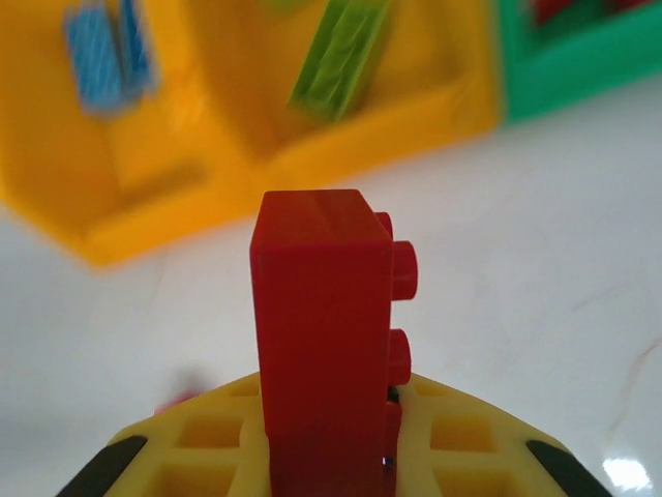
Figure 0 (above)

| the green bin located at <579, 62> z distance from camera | 15.9 cm |
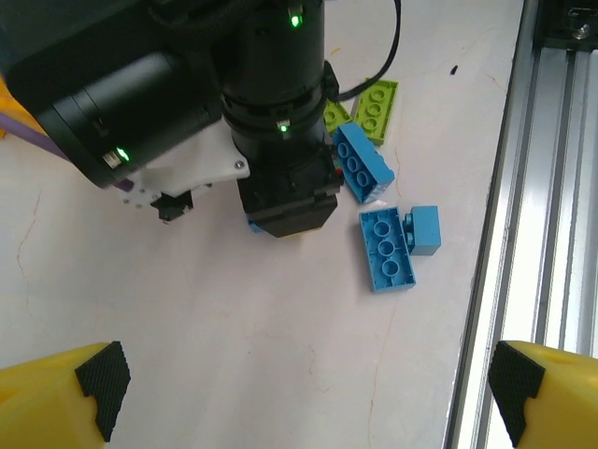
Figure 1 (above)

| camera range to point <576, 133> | 31.8 cm |
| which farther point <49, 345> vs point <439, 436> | Point <49, 345> |
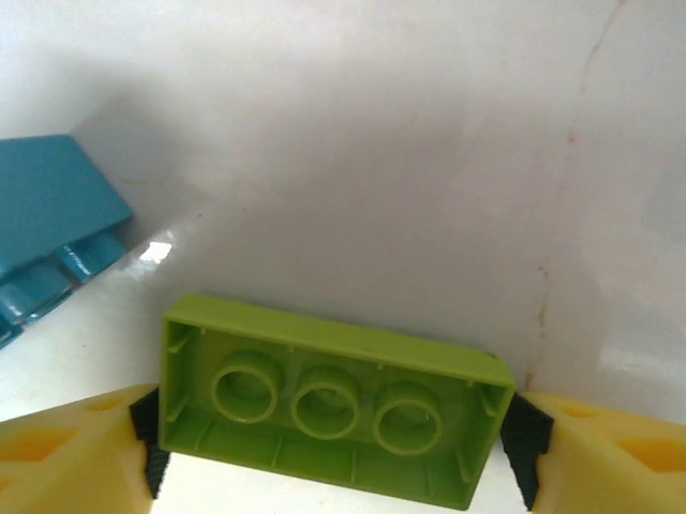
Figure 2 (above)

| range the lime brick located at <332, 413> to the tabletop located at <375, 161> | 5.1 cm |
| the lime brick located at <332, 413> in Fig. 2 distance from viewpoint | 8.5 cm |
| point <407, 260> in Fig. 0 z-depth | 6.2 cm |
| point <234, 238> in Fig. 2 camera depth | 8.2 cm |
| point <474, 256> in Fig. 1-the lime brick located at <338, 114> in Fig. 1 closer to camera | Point <474, 256> in Fig. 1 |
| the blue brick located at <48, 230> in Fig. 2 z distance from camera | 6.5 cm |
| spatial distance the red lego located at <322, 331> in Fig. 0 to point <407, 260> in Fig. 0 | 1.7 cm |
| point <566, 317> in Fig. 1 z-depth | 27.4 cm |
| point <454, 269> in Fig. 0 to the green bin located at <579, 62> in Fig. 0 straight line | 10.6 cm |
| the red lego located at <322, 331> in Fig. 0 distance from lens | 5.7 cm |
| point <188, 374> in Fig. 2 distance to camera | 8.5 cm |
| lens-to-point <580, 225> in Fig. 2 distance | 7.7 cm |
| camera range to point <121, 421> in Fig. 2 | 7.5 cm |
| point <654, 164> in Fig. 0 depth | 18.8 cm |
